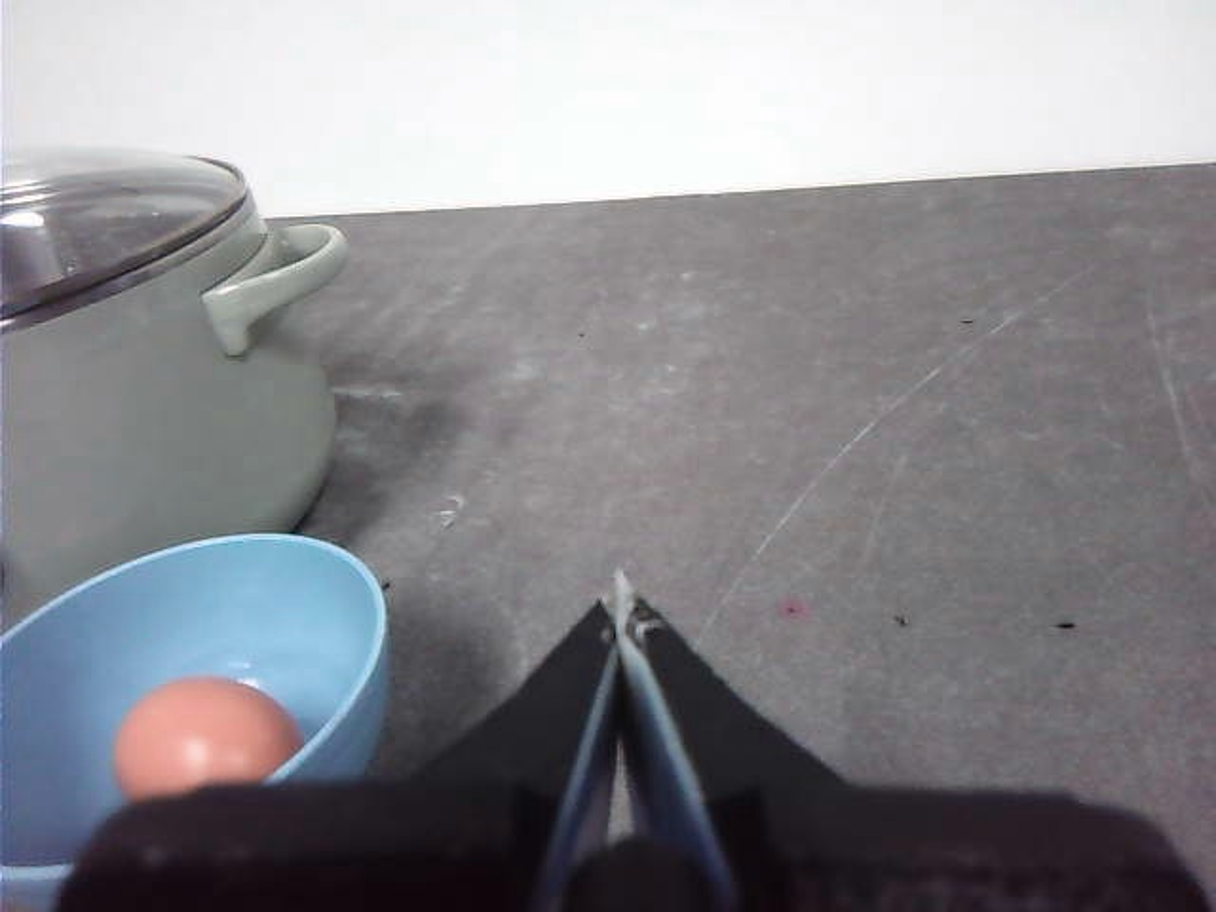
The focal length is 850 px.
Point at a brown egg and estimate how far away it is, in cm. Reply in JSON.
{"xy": [206, 736], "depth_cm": 23.6}
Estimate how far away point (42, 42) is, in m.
0.79
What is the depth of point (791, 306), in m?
0.53
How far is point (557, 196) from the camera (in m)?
0.79
